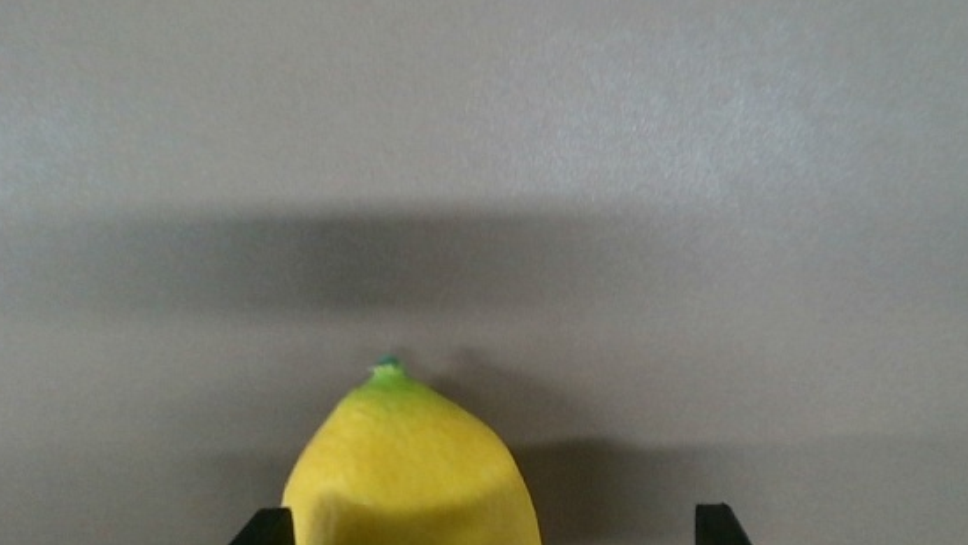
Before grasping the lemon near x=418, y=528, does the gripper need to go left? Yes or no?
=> yes
